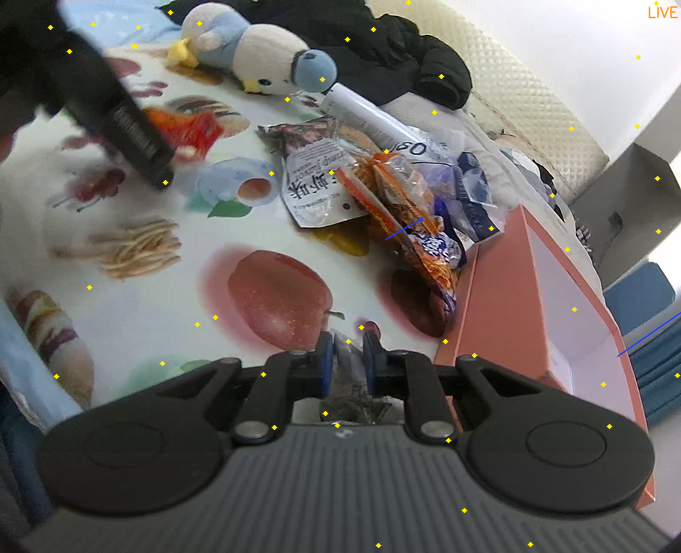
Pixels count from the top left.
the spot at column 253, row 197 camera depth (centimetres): 28.5
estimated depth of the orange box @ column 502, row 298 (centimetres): 25.3
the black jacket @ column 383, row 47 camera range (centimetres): 60.3
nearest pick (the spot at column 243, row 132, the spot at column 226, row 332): spot at column 226, row 332
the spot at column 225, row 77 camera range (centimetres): 41.5
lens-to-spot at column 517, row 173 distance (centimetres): 89.1
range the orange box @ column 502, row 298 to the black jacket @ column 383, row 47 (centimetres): 63.7
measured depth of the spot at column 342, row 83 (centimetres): 56.8
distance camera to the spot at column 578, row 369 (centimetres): 42.6
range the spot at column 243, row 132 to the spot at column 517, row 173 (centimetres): 88.4
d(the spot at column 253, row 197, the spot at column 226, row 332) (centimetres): 14.4
